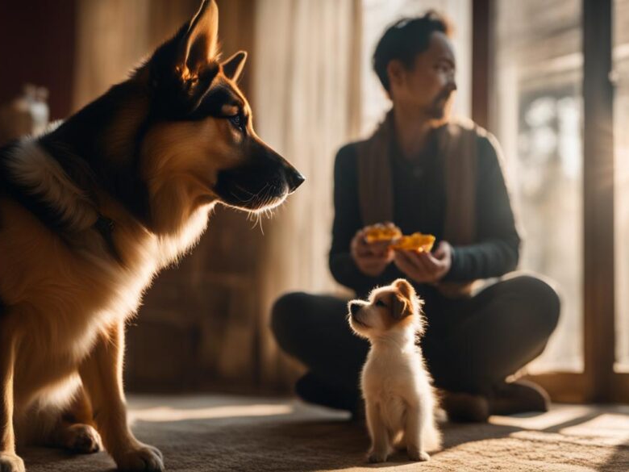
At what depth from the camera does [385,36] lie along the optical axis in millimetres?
2315

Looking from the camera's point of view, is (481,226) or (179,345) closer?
(481,226)

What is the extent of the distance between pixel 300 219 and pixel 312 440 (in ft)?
5.42

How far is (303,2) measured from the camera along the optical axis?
11.0 ft

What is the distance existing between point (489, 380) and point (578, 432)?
0.96ft

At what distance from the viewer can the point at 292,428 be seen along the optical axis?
1985 mm

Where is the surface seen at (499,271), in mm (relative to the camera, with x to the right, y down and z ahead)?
(563, 108, 2146)

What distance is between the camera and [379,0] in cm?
334

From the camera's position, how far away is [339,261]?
220cm

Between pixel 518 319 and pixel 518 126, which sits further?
pixel 518 126

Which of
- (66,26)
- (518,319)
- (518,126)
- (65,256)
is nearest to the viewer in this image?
(65,256)

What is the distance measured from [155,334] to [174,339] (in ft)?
0.32

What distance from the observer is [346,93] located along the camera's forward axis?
10.7ft

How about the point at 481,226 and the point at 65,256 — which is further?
the point at 481,226

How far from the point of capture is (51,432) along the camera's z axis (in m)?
1.66

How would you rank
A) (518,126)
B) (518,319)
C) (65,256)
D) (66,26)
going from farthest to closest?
(66,26) → (518,126) → (518,319) → (65,256)

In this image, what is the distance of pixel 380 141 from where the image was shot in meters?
2.32

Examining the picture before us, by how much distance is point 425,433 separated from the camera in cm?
157

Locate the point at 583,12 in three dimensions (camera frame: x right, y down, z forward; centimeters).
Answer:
(113, -94, 298)

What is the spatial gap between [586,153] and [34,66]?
301 cm

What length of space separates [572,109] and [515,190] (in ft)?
1.41

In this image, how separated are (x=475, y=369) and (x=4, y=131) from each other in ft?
8.75

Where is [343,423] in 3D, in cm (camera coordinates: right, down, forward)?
(9, 56, 208)
